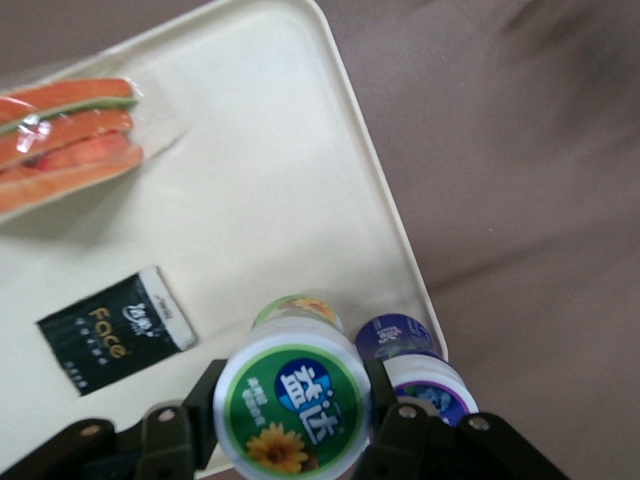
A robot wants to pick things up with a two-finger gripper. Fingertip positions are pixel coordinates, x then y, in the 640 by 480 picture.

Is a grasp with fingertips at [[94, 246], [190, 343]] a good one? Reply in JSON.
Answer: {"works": false, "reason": "blocked"}

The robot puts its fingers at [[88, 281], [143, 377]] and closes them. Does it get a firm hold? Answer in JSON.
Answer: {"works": true}

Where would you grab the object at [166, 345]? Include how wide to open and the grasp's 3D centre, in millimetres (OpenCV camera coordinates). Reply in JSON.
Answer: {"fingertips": [[94, 273], [153, 377]], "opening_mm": 77, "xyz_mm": [-128, 55, 246]}

